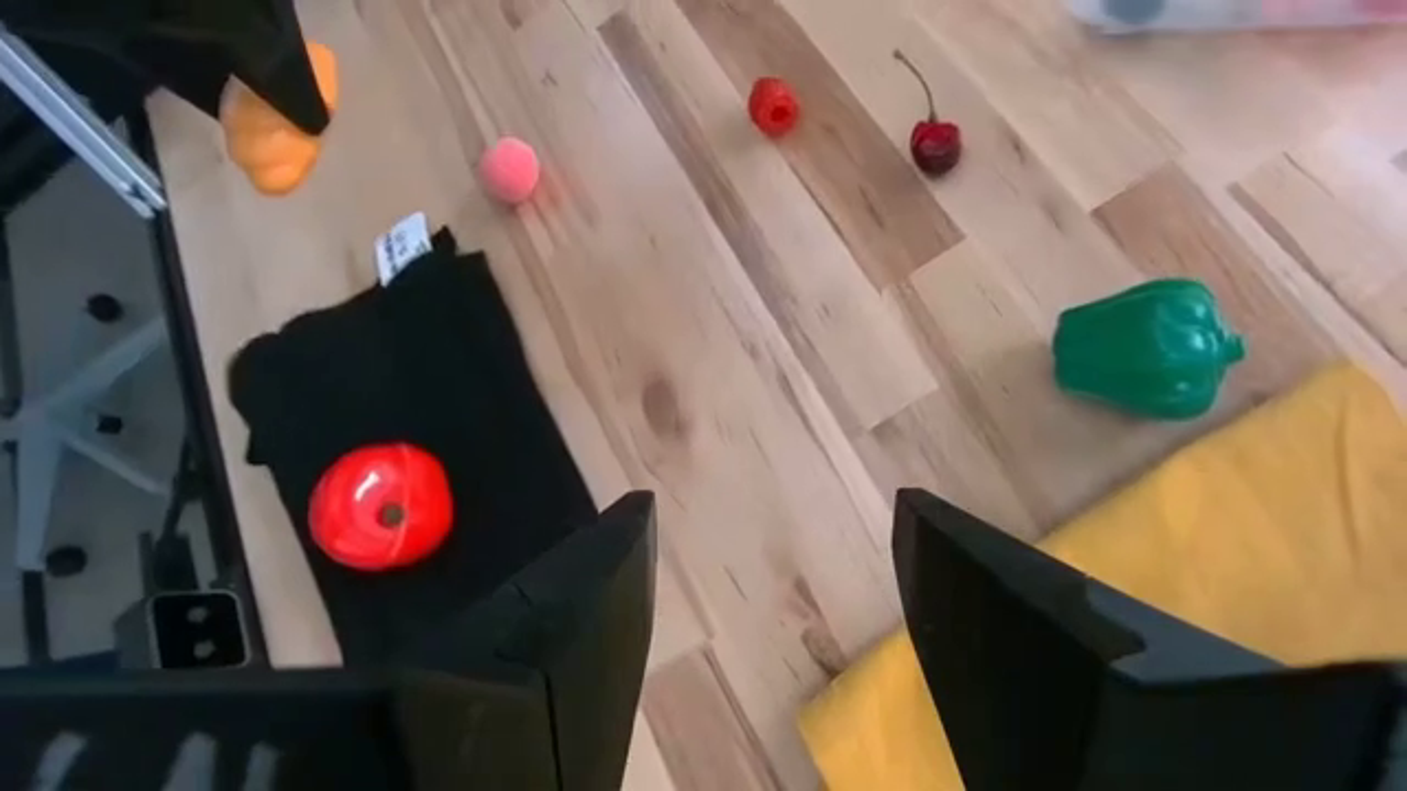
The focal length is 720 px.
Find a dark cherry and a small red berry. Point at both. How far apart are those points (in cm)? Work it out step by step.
Dark cherry: at (935, 143), depth ≈ 30.6 cm
Small red berry: at (772, 104), depth ≈ 33.3 cm
Difference across the image ≈ 7.3 cm
Depth difference = 33.3 − 30.6 = 2.7 cm
Distance = √(difference across the image² + depth difference²) = √(7.3² + 2.7²) = 7.8 cm
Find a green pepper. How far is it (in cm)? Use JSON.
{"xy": [1146, 348], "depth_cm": 23.6}
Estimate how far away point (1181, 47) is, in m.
0.295
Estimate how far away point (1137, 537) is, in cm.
25.1
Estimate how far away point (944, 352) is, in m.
0.296
